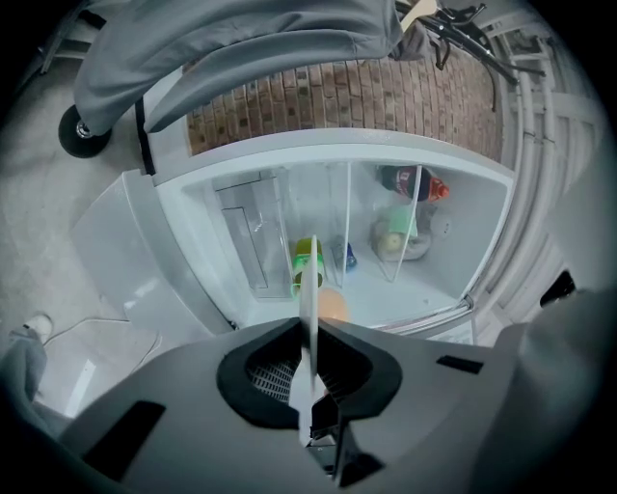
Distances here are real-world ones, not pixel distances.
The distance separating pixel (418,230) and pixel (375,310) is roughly 15 inches.
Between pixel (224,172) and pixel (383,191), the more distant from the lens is pixel (383,191).
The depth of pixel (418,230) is 20 inches.
